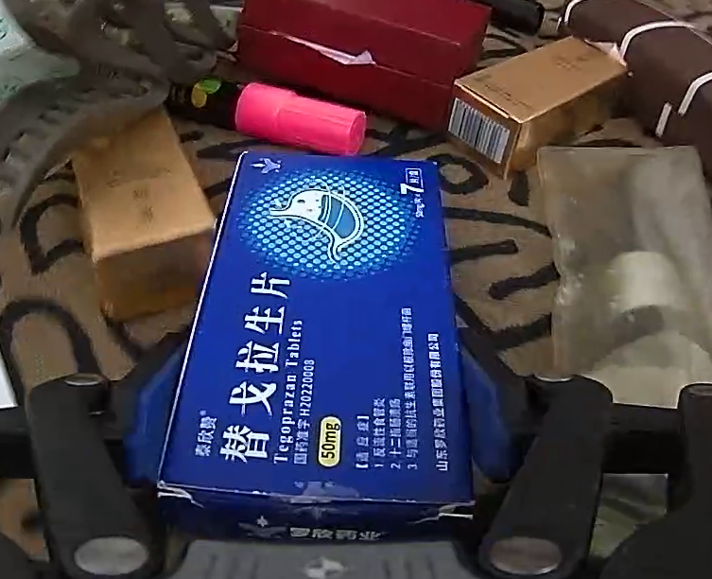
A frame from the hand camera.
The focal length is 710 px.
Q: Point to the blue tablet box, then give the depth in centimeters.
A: (315, 319), 13.1 centimeters
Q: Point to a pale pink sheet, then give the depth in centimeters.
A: No pale pink sheet in view, so I can't say.
